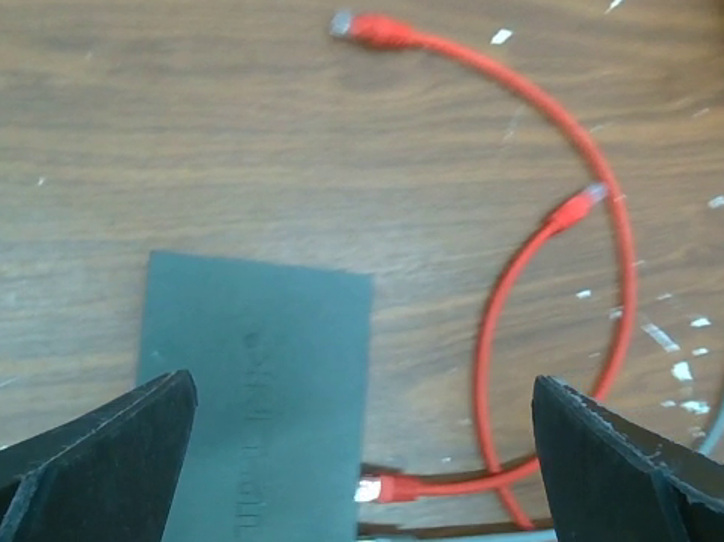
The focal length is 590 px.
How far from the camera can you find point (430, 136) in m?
0.328

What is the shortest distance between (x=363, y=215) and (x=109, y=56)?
0.467ft

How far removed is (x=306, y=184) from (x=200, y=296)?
0.083 metres

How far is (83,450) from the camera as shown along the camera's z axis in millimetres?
97

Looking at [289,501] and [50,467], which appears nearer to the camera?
[50,467]

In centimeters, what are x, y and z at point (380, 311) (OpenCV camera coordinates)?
(1.0, 2.1, 30.6)

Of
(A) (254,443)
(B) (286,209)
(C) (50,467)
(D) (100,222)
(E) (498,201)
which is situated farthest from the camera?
(E) (498,201)

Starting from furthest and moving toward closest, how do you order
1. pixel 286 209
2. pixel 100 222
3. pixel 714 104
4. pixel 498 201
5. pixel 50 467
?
1. pixel 714 104
2. pixel 498 201
3. pixel 286 209
4. pixel 100 222
5. pixel 50 467

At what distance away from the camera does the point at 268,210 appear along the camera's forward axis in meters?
0.298

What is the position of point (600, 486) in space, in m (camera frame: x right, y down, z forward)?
(0.041, 0.038, 0.098)

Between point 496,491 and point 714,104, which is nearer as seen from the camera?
point 496,491

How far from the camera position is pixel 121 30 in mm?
291

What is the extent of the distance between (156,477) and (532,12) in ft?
1.126

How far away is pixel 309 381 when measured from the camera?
10.46 inches

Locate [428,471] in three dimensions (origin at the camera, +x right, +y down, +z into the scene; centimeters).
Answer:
(3.5, 10.4, 30.1)

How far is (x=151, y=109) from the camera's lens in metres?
0.289

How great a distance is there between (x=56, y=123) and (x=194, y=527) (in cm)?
19.0

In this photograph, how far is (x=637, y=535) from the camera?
8.4 centimetres

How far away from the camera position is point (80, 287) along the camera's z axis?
0.884ft

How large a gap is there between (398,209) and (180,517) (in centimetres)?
18.1

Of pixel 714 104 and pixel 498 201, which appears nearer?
pixel 498 201

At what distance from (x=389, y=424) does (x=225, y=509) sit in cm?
9.0

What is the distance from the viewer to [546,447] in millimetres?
132
